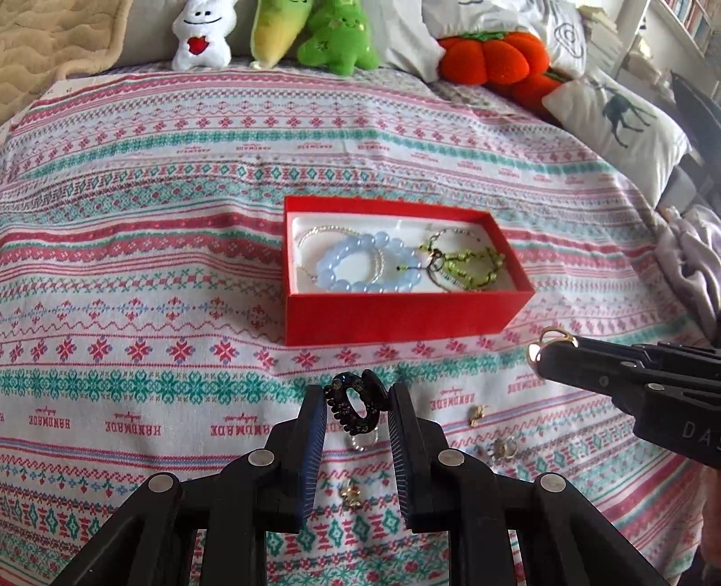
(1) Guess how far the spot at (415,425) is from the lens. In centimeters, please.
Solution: 9.5 centimeters.
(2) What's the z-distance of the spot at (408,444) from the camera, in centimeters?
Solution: 8.6 centimeters.
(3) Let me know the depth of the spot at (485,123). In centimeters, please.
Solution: 48.4 centimeters.
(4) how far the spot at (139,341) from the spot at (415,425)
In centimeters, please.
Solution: 18.0 centimeters.
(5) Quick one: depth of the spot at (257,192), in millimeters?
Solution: 295 millimeters.
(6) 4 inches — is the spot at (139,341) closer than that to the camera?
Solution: No.
